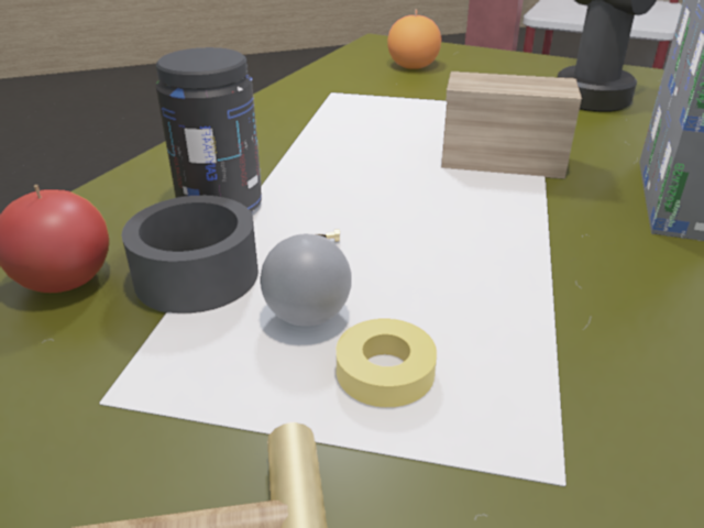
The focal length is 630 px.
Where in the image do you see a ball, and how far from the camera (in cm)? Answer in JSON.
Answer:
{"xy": [306, 279], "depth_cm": 42.5}

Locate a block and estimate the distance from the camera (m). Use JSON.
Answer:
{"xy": [509, 123], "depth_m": 0.649}

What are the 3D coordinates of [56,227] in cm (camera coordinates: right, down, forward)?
(-21.5, -2.7, 46.2)

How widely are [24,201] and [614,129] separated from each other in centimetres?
66.1

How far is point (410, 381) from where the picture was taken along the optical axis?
0.393 m

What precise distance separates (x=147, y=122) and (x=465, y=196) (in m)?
2.081

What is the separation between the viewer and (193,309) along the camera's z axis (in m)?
0.478

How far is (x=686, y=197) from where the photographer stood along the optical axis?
550 mm

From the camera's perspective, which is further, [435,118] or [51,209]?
[435,118]

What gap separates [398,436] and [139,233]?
10.00 inches

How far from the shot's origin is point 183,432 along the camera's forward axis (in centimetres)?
38.5

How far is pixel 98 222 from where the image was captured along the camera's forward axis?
490 mm

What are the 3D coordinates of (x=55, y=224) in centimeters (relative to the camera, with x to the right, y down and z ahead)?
(-21.6, -2.8, 46.2)

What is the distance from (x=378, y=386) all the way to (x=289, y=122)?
1.632ft

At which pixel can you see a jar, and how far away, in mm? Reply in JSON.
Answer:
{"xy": [210, 124], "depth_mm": 533}

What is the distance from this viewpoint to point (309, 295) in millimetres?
427

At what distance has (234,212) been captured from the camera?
51.1cm

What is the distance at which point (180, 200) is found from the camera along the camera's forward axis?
52.8 cm

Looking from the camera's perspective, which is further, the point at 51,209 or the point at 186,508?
the point at 51,209

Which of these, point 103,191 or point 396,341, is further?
point 103,191
